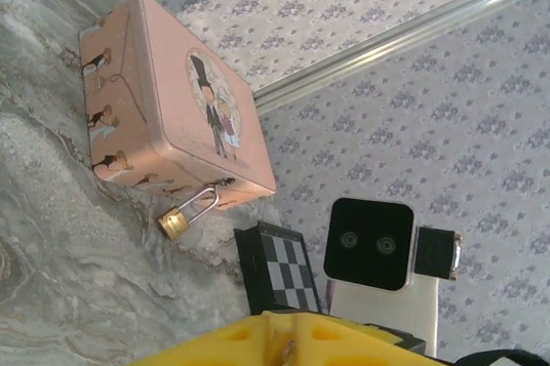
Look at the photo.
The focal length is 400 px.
As seen in the frame, should the pink tin at (x=175, y=128) be carried up or down to reach the brass padlock at (x=172, y=220)? Return JSON.
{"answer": "down"}
In this photo, is the brass padlock at (x=172, y=220) on the right or the left side of the gripper? Return JSON.
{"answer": "left"}
Quick question: does the pink tin at (x=175, y=128) need to move left to line up with the motionless gripper? Return JSON.
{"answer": false}
